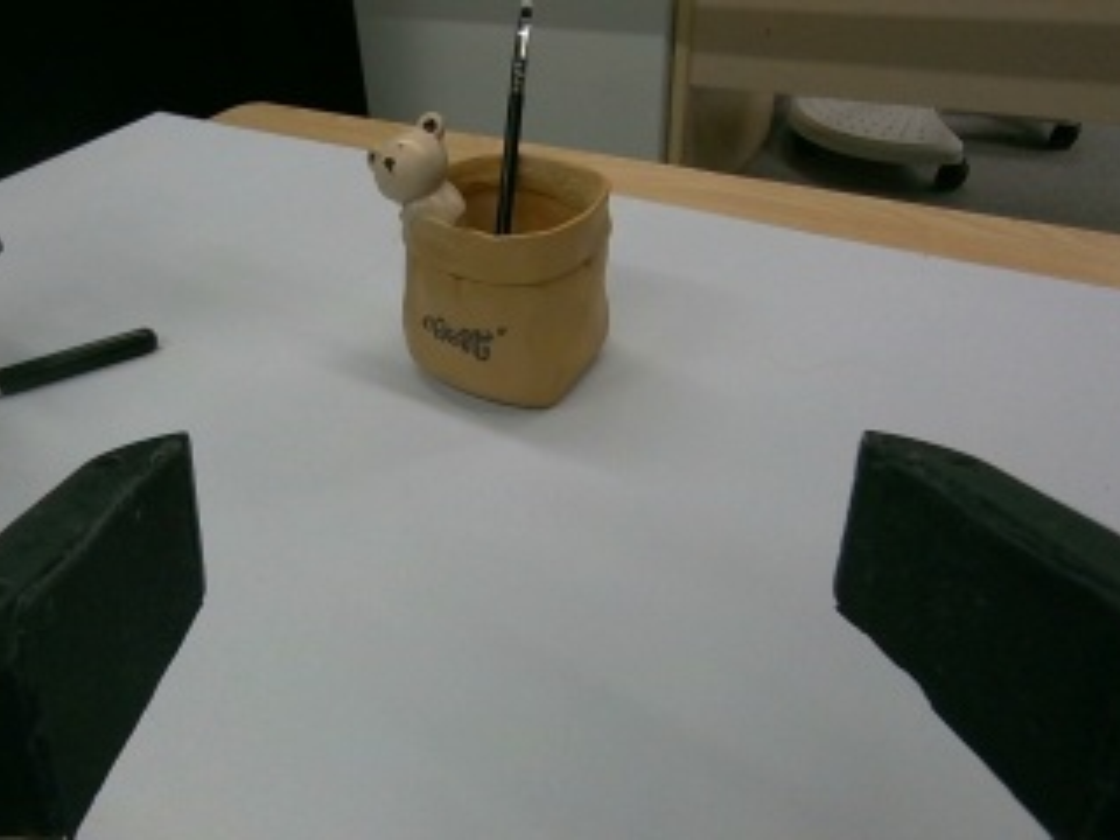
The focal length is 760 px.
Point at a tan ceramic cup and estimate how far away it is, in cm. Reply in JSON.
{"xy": [505, 292], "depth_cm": 26.8}
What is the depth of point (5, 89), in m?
1.05
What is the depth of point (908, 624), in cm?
8.7
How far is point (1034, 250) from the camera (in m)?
0.38
